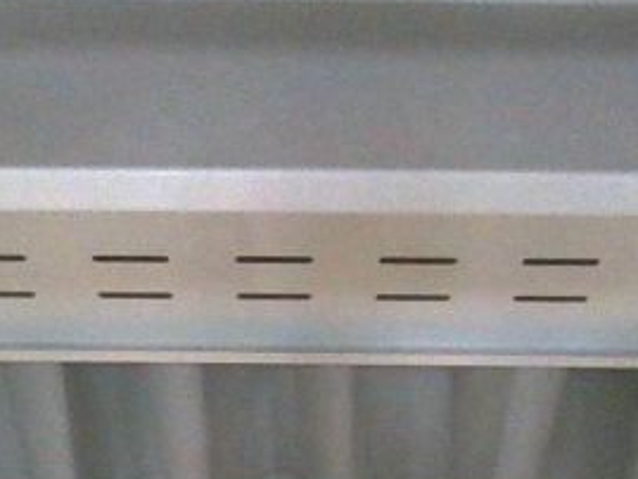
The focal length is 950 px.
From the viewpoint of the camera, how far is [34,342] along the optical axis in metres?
0.607

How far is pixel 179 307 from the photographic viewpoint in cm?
59.9

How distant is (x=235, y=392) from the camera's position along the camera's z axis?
0.718 meters

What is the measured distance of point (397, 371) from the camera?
71.7cm

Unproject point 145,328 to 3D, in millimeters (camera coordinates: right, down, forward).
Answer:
(-113, 58, 609)

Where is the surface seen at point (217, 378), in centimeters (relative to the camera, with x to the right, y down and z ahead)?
(-7.7, 10.5, 70.3)

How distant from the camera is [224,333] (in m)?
0.612

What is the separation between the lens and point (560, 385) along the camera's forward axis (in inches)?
28.14

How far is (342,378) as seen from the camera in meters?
0.705

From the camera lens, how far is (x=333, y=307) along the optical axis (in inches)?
23.84

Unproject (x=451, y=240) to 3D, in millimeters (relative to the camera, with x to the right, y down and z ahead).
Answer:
(78, 2, 573)

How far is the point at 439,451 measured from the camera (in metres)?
0.740
